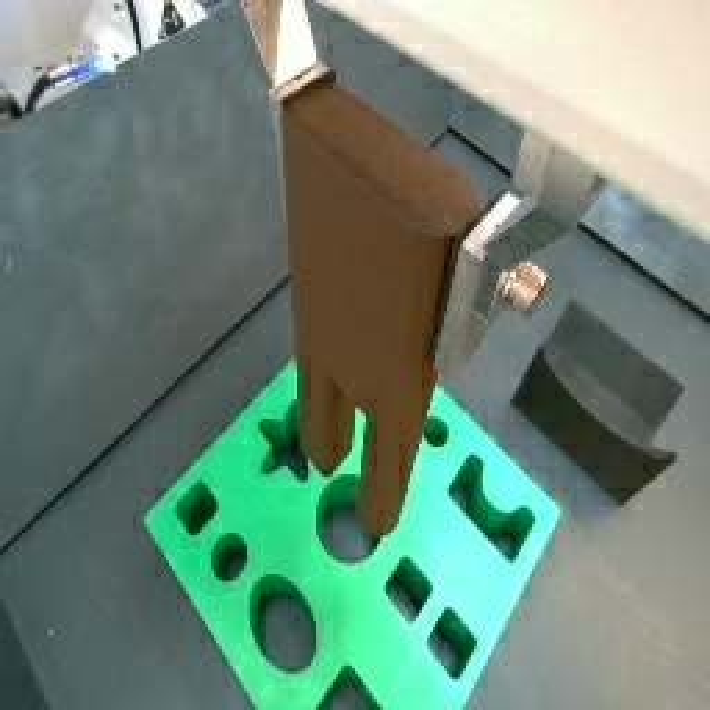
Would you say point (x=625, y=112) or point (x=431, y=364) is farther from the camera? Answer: Point (x=431, y=364).
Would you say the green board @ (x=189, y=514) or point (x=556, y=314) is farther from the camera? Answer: Point (x=556, y=314).
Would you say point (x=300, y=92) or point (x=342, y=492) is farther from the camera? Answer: Point (x=342, y=492).
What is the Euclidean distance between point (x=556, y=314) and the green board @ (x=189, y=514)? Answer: ~16.3 inches.
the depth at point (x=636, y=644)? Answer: ~13.6 inches.
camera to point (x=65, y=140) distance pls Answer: ~14.3 inches.
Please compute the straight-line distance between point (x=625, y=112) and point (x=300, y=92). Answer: ~4.0 inches.
